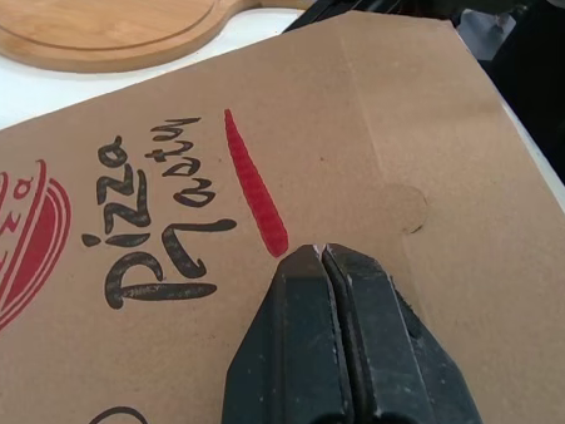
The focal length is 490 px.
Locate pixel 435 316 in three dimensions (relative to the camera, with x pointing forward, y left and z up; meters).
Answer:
(0.097, -0.030, -0.021)

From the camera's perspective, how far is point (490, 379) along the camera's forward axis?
0.291 feet

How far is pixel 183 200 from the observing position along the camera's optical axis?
0.135m

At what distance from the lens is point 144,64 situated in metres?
0.346

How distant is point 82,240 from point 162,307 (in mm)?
40

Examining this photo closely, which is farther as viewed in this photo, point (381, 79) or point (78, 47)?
point (78, 47)

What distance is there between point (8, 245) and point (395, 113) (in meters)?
0.121

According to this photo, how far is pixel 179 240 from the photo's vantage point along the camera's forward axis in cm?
12.6

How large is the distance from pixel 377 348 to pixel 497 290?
0.045m

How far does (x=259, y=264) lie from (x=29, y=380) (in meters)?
0.060

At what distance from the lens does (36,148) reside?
0.175 metres

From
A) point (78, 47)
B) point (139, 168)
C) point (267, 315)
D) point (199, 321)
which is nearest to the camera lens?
point (267, 315)

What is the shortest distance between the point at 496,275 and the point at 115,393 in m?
0.083

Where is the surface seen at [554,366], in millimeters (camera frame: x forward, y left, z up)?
(88, -49, -28)

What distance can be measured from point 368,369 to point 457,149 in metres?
0.076

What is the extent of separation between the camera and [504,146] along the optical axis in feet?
0.391

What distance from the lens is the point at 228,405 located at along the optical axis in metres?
0.062

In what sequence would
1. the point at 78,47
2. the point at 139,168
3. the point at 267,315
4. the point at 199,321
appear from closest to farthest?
the point at 267,315 → the point at 199,321 → the point at 139,168 → the point at 78,47

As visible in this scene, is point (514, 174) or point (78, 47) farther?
point (78, 47)

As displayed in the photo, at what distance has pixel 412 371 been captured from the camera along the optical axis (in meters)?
0.063

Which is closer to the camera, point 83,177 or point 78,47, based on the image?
point 83,177

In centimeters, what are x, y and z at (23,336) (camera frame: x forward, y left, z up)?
(12.3, 6.5, -3.1)

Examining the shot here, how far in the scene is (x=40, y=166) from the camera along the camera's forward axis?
16.9 cm
